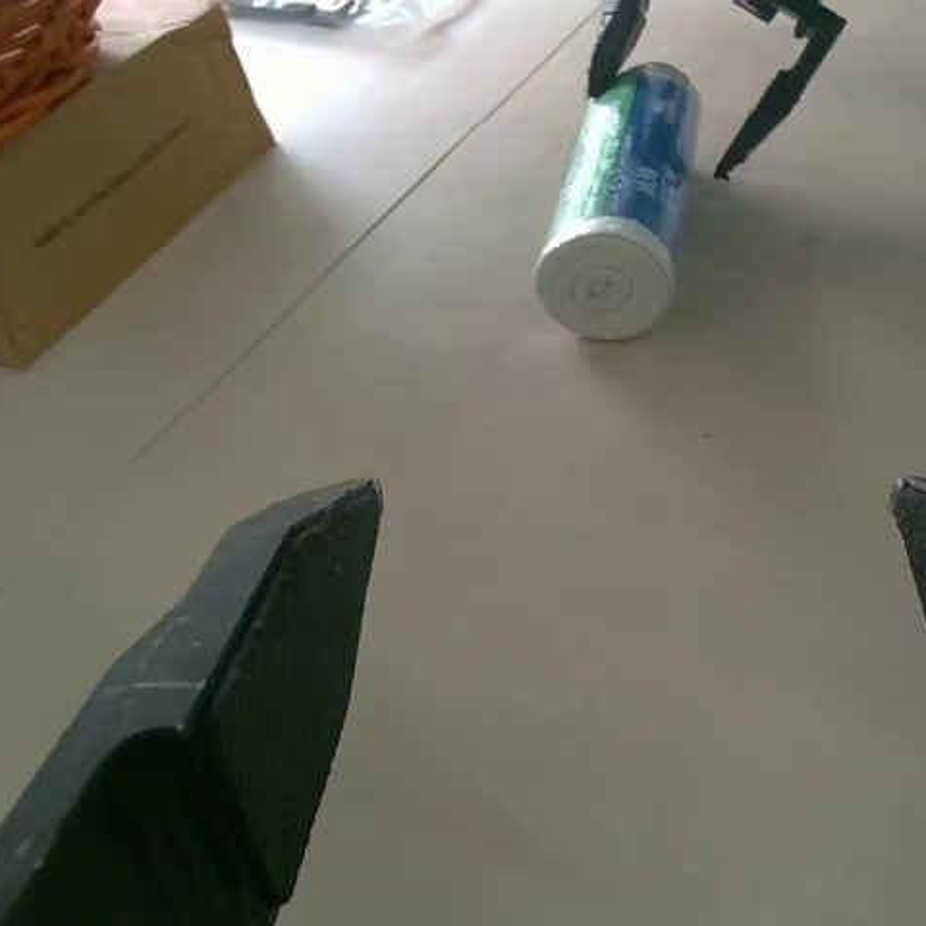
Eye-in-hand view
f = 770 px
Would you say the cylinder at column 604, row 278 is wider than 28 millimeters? yes
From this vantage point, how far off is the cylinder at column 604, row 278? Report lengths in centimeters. 28.8 centimeters
